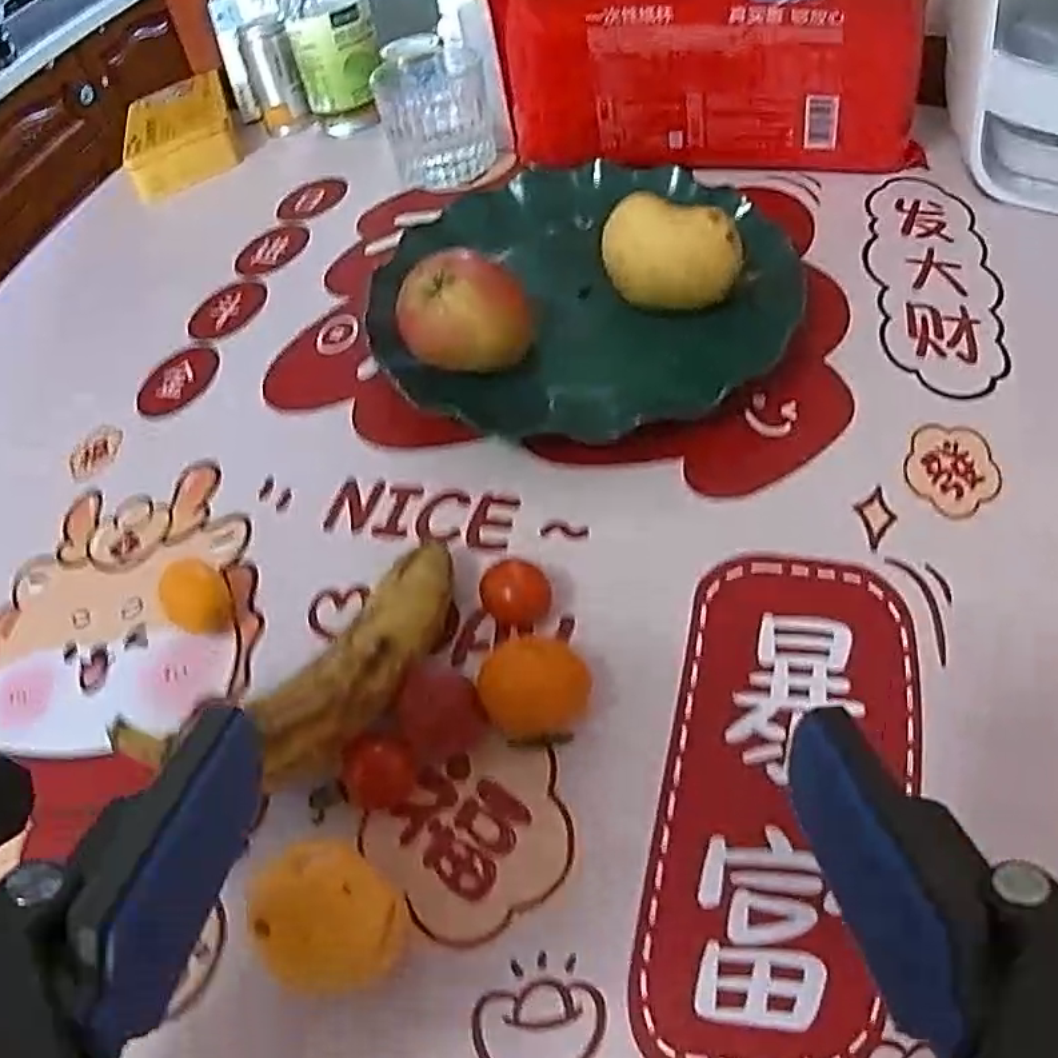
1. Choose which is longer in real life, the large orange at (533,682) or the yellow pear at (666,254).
the yellow pear
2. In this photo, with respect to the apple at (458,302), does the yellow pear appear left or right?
right
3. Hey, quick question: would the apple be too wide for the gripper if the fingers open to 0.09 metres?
no
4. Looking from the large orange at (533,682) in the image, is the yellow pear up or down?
up
